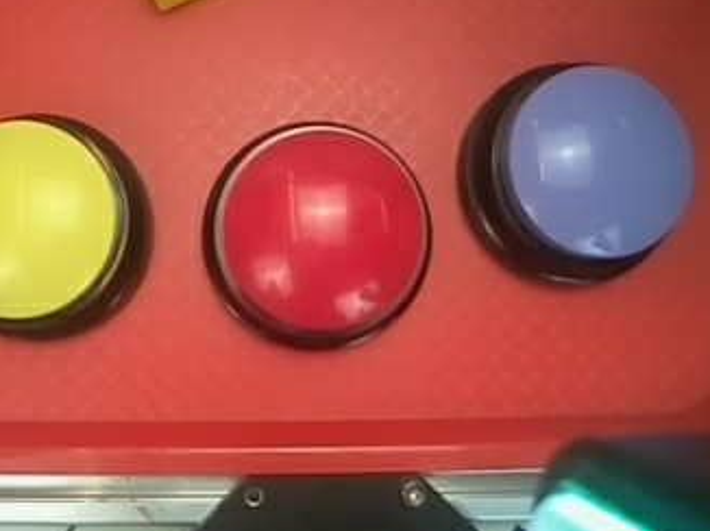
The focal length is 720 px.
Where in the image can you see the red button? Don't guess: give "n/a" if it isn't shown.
321,236

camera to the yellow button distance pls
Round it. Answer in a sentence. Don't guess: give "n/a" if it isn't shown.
Seen from the camera, the yellow button lies at a depth of 24 centimetres.

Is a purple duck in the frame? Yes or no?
no

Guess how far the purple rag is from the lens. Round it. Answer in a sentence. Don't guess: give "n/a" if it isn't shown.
n/a

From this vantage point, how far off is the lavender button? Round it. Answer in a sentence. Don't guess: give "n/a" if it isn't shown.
The range from the camera to the lavender button is 27 centimetres.

